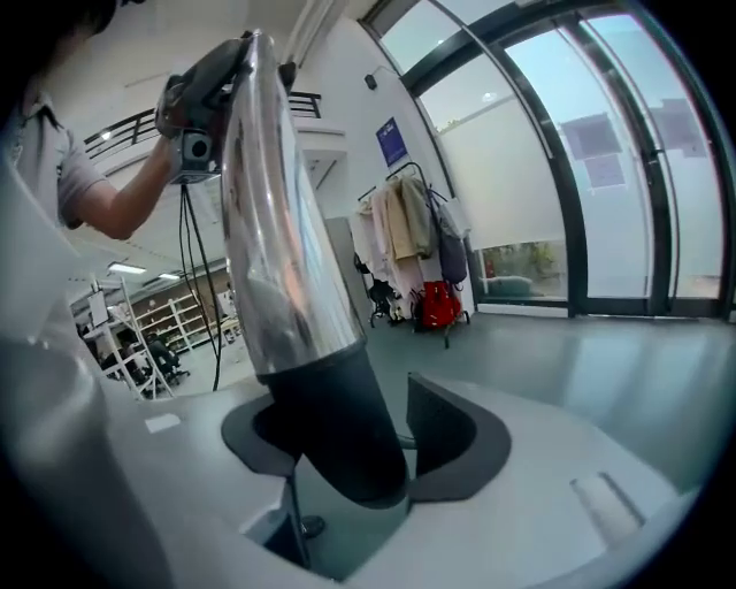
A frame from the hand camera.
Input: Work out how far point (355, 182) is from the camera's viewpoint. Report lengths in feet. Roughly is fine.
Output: 7 feet
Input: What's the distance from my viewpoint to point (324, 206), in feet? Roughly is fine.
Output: 10 feet
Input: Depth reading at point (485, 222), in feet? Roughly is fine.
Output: 4 feet
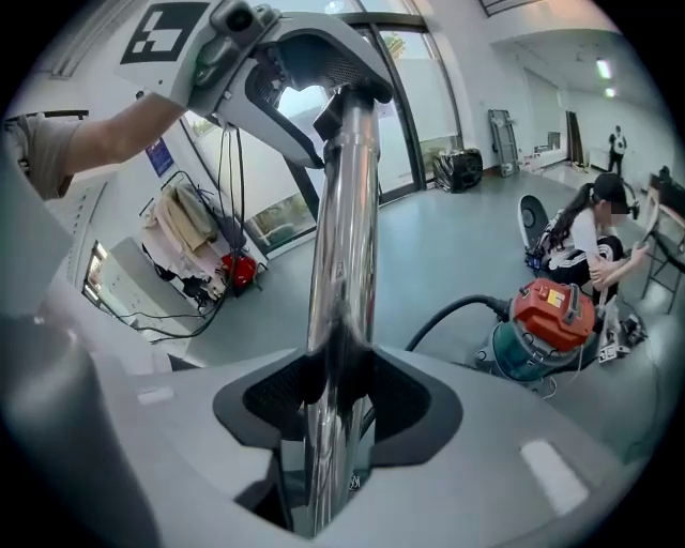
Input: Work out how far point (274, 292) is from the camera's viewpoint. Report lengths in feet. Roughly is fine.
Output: 5 feet
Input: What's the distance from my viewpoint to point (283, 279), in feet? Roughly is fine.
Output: 5 feet
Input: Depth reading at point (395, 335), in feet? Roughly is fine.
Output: 3 feet
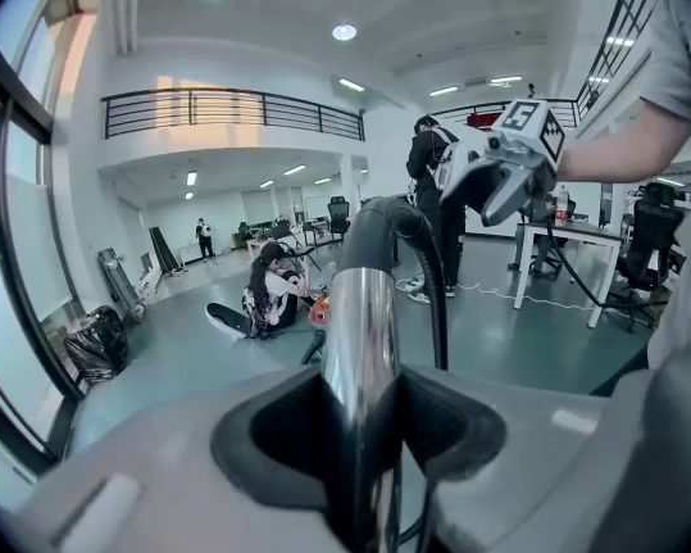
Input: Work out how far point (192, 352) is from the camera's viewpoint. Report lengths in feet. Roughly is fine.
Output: 5 feet
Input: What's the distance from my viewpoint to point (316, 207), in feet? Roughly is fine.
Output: 23 feet
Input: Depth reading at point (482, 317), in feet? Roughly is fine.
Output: 4 feet
